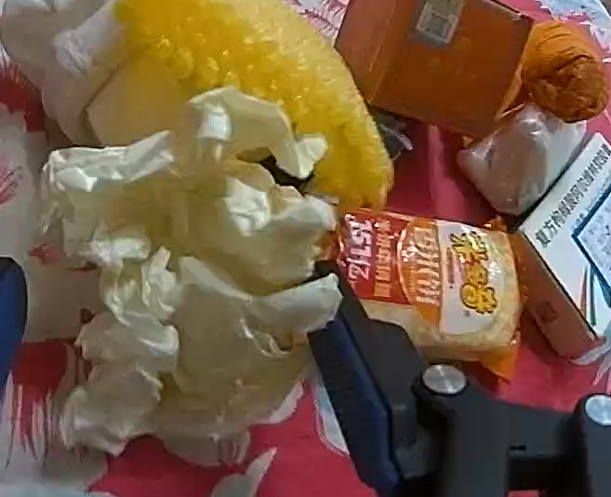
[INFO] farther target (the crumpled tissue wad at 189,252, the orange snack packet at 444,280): the orange snack packet
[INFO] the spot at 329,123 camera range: 11.9 cm
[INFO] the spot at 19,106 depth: 14.7 cm
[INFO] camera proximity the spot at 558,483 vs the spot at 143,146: the spot at 558,483
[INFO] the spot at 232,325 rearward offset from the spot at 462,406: 2.6 cm
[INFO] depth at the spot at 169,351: 10.5 cm
